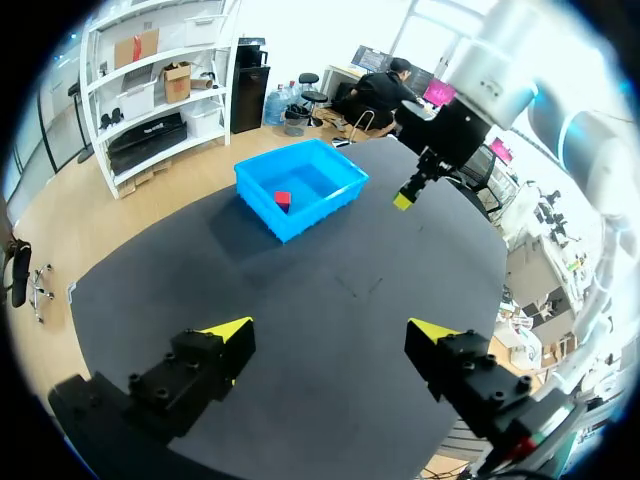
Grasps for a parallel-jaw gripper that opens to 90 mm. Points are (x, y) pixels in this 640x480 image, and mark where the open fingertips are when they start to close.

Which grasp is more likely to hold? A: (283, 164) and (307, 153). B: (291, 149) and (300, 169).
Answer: B

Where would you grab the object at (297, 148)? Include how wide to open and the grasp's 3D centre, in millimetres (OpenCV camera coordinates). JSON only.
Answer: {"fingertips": [[316, 199], [336, 217]], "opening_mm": 53, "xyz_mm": [-6, -66, 378]}

